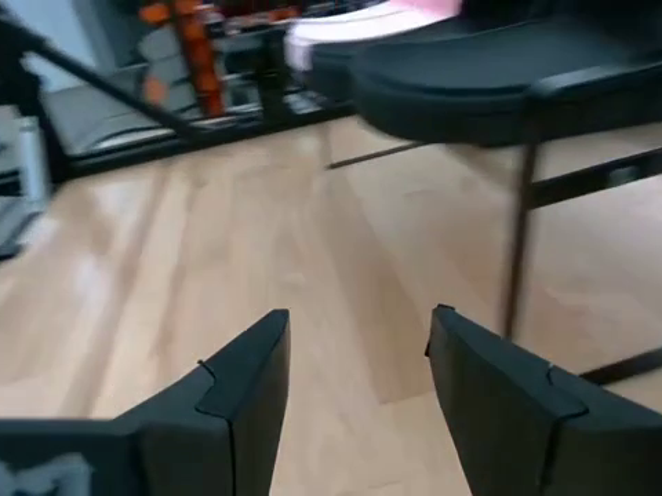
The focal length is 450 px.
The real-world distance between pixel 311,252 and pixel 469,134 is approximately twenty-five centimetres.
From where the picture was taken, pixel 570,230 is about thirty-eight centimetres away.
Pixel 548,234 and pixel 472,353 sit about thirty-three centimetres from each other.
